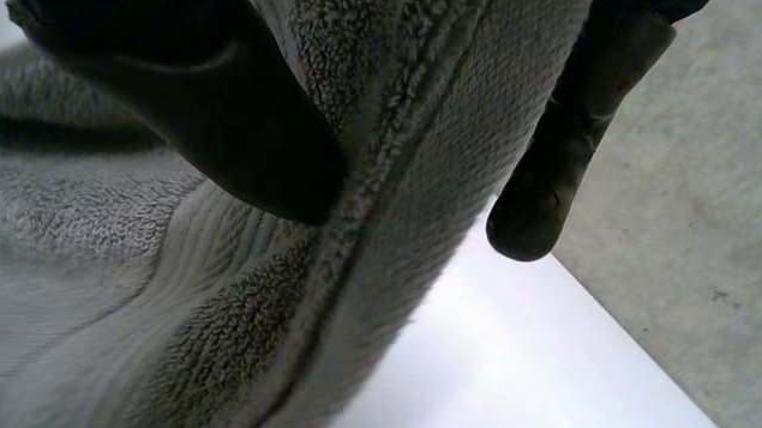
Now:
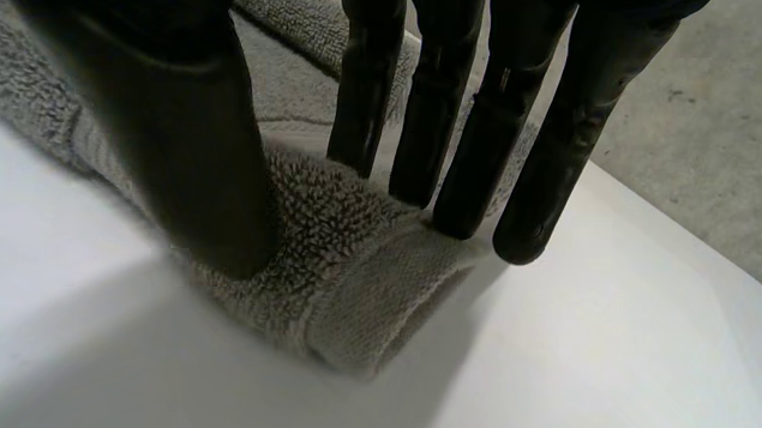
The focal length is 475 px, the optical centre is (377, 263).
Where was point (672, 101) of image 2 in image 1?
[716, 300]
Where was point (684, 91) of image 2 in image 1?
[730, 295]
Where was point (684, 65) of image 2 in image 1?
[732, 271]
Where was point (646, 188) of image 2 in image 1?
[679, 374]
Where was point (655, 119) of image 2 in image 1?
[697, 312]
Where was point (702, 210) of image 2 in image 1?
[735, 411]
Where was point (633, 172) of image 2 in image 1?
[668, 354]
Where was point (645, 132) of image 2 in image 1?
[685, 321]
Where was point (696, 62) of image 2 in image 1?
[744, 272]
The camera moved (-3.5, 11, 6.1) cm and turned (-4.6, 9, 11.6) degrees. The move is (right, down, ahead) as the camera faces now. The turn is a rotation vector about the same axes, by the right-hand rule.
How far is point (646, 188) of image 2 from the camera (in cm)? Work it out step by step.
Match in image 1: (679, 374)
Lens distortion: small
Corrected for the turn = (679, 374) rotated by (4.6, -9, -11.6) degrees = (592, 277)
Parallax in y = 277 - 188 = 89 px
Pixels from centre = 277 - 263 = 14 px
Depth = (focal length * move down - pixels from centre * move ahead) / parallax = (475 * 11 - 14 * 6.1) / 89 = (5225 - 85.4) / 89 = 5139.6 / 89 = 57.7 cm
